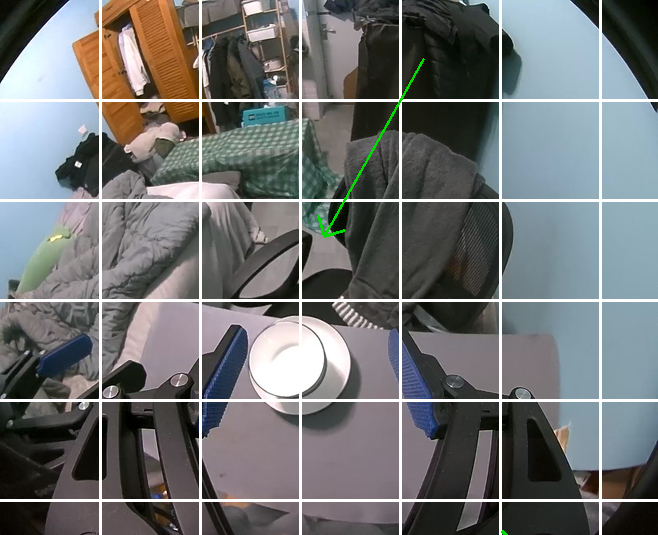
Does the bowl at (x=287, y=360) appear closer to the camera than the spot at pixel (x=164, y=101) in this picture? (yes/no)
yes

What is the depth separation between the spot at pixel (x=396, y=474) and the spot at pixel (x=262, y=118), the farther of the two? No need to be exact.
1338 millimeters

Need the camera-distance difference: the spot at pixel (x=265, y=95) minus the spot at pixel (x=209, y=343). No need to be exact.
1104 millimeters

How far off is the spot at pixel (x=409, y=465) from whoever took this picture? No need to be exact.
310 millimeters

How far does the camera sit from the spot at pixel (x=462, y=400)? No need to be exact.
66 millimeters

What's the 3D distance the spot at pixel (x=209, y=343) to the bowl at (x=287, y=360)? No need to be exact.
222 millimeters

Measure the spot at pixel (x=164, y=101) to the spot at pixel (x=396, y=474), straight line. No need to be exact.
2672 millimeters

